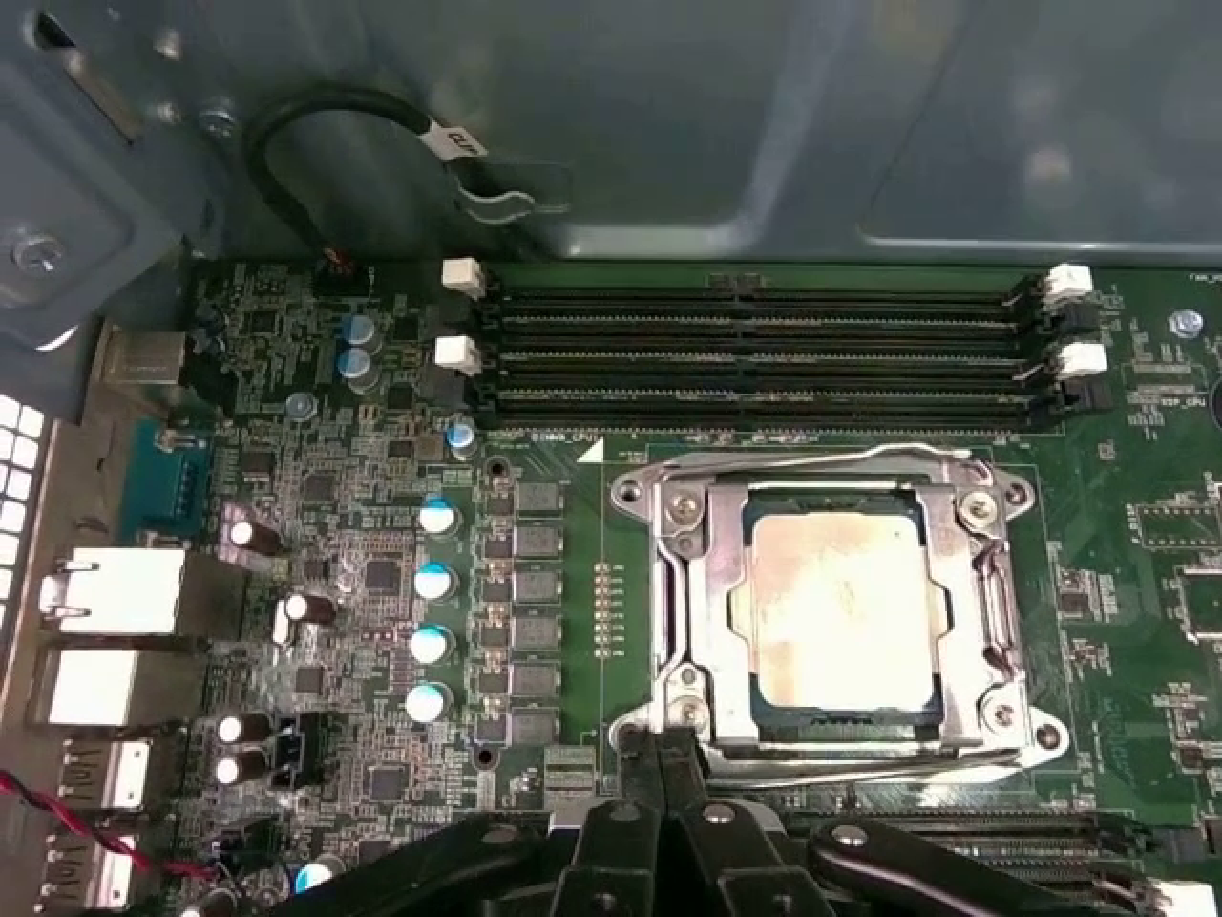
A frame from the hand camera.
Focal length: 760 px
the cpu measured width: 0.04 m.
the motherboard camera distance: 0.18 m.
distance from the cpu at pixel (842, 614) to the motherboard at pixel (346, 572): 0.11 m.
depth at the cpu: 0.17 m.
